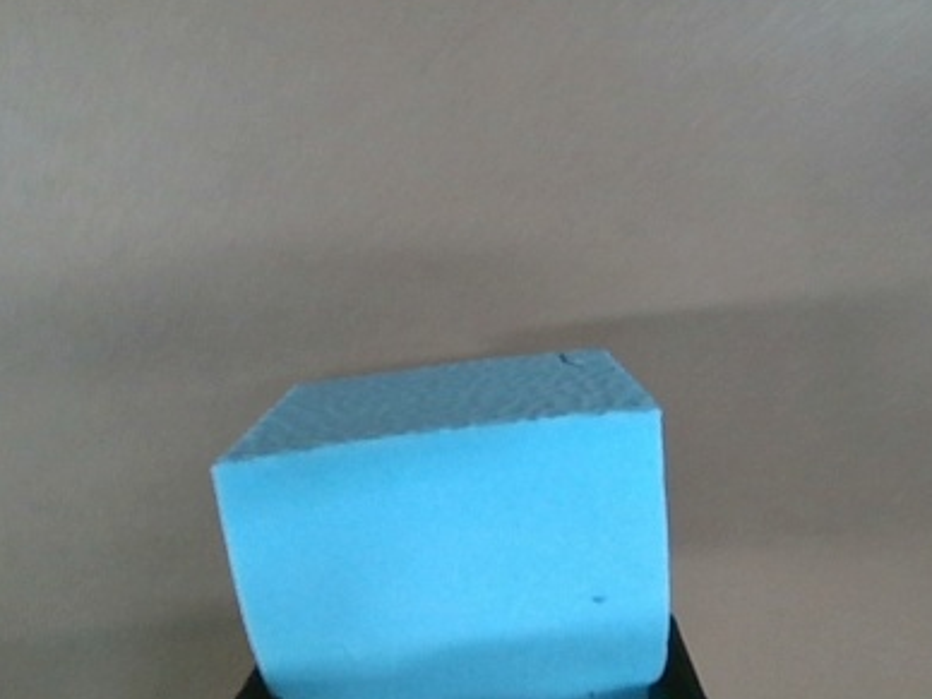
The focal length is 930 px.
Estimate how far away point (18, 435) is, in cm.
24.3
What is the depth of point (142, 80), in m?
0.23
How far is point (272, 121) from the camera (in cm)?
22.5
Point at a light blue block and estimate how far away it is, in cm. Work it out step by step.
Position in the image: (447, 536)
Edges: (253, 643), (665, 577)
Span in the image = sqrt((665 - 253)^2 + (643 - 577)^2) = 417 px
Actual span: about 5.5 cm
Distance = focal length * actual span / span in the image = 930 * 5.5 / 417 = 12.3 cm
